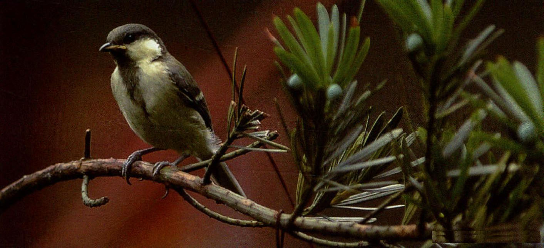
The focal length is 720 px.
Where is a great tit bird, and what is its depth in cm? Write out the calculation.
Position in the image: (161, 100)
Edges: (115, 29), (242, 195)
Apparent span = sqrt((242 - 115)^2 + (195 - 29)^2) = 209 px
Real span ≈ 12.2 cm
Distance from the camera = focal length * real span / apparent span = 720 * 12.2 / 209 = 42.0 cm
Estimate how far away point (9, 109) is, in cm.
40.5
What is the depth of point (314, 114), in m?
0.309
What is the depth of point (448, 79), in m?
0.283
